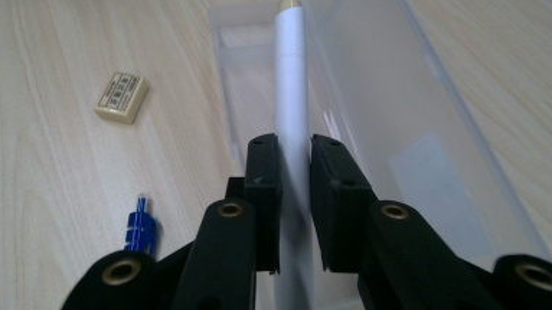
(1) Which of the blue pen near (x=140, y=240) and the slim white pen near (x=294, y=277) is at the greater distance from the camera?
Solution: the blue pen
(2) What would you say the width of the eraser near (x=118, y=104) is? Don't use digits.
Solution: two centimetres
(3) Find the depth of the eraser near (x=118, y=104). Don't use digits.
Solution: twenty centimetres
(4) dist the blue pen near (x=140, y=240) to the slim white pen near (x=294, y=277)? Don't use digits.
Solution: eleven centimetres
